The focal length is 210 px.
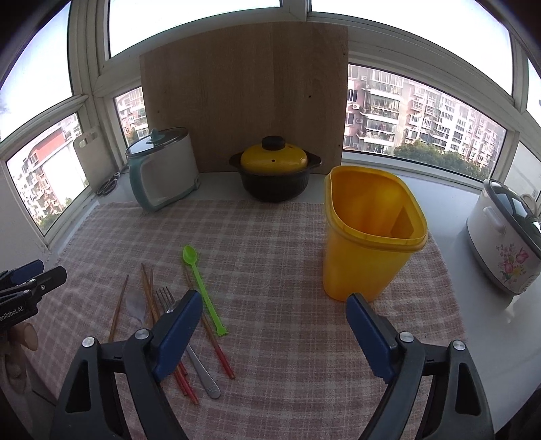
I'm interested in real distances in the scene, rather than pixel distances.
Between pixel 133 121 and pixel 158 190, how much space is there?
43.9cm

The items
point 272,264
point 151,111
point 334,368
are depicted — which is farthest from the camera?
point 151,111

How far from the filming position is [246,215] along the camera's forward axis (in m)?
0.415

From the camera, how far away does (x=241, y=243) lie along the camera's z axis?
36.2 cm

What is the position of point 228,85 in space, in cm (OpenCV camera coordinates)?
(-10.7, -36.4, 40.1)

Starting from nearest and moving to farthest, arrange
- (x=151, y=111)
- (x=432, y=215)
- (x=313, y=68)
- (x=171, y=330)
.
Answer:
(x=171, y=330) < (x=313, y=68) < (x=432, y=215) < (x=151, y=111)

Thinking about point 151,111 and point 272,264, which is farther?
point 151,111

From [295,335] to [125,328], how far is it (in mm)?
261

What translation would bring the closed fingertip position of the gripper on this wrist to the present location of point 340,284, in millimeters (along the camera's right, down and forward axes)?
(83, 25, 117)

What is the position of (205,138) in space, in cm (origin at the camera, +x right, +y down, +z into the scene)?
(-18.1, -26.2, 49.9)

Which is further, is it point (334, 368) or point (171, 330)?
point (334, 368)

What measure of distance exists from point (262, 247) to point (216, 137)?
1.118ft

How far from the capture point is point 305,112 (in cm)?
43.3

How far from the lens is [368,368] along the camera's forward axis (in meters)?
0.202

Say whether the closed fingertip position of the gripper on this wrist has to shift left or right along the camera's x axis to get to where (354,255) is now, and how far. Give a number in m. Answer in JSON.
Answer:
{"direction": "right", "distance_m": 0.079}

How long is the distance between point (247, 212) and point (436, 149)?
2.213ft

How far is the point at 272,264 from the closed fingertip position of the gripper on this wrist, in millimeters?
199

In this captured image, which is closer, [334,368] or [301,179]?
[334,368]

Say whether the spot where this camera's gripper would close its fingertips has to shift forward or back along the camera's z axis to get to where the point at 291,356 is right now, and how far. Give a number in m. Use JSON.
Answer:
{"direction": "forward", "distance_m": 0.096}

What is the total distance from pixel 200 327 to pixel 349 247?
218 mm

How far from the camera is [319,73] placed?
1.186 ft

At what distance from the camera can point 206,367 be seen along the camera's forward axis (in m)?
0.216

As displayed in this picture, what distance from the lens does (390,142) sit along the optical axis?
54.2 centimetres

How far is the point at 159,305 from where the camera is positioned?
276mm

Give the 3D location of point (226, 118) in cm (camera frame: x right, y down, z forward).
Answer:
(-11.7, -29.5, 46.1)

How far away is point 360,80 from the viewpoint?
16.75 inches

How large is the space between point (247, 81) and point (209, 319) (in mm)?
500
